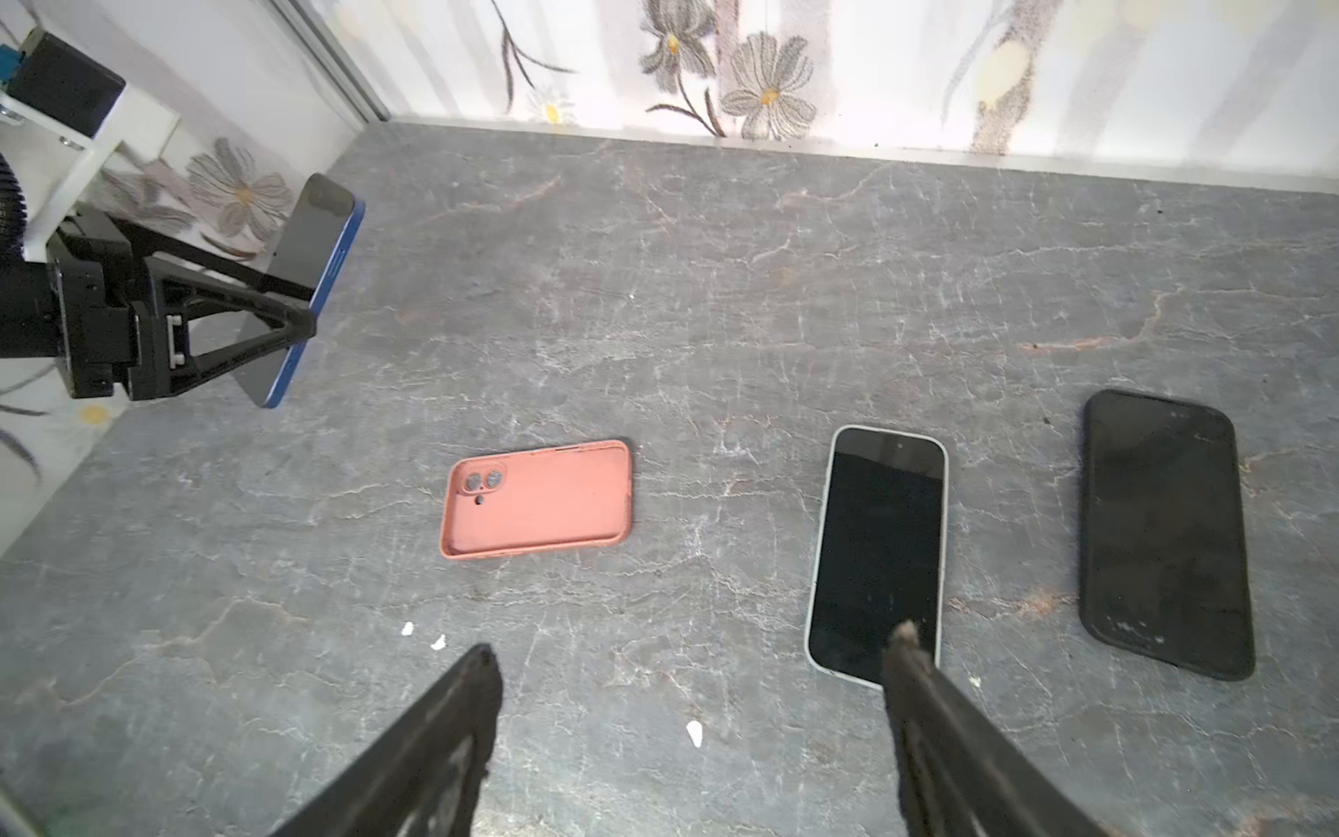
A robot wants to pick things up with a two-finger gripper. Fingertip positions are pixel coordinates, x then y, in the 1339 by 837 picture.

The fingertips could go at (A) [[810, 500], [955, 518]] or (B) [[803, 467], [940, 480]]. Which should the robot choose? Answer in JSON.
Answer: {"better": "A", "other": "finger_hits_object"}

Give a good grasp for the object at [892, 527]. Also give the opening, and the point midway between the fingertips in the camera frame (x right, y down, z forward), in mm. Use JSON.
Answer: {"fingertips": [[805, 534], [955, 567]], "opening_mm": 90, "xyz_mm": [123, 90, 306]}

